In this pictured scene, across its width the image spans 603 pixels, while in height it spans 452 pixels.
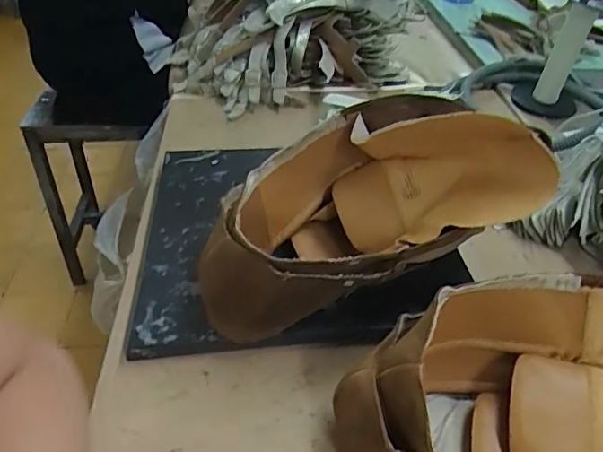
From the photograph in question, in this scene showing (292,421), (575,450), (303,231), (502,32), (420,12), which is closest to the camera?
(575,450)

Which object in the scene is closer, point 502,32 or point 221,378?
point 221,378

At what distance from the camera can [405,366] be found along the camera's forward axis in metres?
0.328

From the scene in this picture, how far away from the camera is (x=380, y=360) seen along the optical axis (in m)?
0.354

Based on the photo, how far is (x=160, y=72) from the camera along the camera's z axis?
114.9 centimetres

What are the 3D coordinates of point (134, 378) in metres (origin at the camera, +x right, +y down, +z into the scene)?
(-0.135, 0.124, 0.432)

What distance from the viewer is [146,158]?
2.743ft

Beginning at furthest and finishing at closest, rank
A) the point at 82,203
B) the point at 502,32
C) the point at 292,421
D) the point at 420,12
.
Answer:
the point at 82,203
the point at 420,12
the point at 502,32
the point at 292,421

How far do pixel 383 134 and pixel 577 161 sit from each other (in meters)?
0.324

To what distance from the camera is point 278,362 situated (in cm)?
44.7

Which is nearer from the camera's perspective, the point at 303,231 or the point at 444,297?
the point at 444,297

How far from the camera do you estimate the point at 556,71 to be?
2.569 ft

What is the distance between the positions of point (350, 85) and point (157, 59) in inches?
18.32

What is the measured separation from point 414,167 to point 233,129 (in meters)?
0.367

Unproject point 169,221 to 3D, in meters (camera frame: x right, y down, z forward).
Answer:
(-0.139, -0.005, 0.561)

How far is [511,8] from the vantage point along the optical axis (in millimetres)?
1259

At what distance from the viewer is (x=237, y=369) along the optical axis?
1.449 feet

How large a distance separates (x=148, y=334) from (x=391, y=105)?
0.280 metres

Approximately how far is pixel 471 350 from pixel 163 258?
28.7 centimetres

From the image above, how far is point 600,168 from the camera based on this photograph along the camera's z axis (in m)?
0.537

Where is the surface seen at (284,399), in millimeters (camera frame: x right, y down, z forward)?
(-13, 136, 420)

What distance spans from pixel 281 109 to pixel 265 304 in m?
0.472

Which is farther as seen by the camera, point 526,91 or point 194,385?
point 526,91
